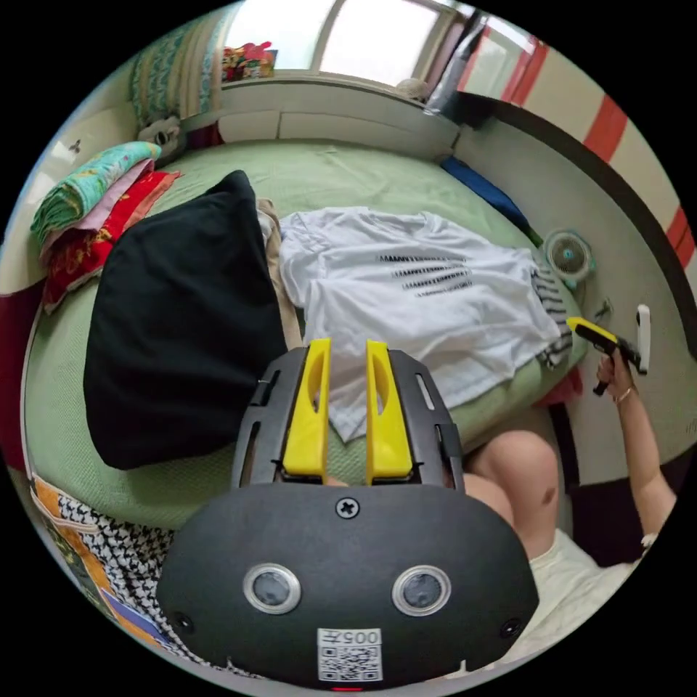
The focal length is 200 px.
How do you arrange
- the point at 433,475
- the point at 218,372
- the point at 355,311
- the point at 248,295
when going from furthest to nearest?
the point at 355,311
the point at 248,295
the point at 218,372
the point at 433,475

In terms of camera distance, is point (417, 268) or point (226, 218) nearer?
point (226, 218)

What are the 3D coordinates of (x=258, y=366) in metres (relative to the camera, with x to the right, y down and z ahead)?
(-0.102, 0.014, 0.211)

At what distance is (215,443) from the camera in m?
0.18

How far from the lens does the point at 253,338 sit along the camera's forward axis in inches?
8.41

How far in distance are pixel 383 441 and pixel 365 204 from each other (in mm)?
652

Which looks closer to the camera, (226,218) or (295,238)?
(226,218)

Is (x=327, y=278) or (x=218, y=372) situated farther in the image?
(x=327, y=278)

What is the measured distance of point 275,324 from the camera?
0.773 ft

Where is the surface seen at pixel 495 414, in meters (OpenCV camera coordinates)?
(0.286, 0.120, 0.332)

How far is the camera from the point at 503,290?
42.9cm

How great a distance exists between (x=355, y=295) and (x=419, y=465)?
0.33 metres

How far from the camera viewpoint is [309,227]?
1.355ft

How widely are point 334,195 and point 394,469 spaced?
2.261 ft

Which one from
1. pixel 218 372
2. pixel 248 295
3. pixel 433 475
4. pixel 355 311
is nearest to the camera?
pixel 433 475

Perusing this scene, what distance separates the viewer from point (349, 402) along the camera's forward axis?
0.29 metres

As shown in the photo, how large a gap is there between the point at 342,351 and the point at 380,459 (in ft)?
0.82

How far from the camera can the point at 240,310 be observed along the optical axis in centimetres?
21.4

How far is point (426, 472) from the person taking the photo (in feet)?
0.20

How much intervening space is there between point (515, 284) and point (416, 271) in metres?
0.30

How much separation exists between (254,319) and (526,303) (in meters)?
0.62

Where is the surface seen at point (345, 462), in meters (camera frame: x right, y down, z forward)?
(-0.007, 0.153, 0.261)

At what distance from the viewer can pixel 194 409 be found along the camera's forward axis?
0.17 meters
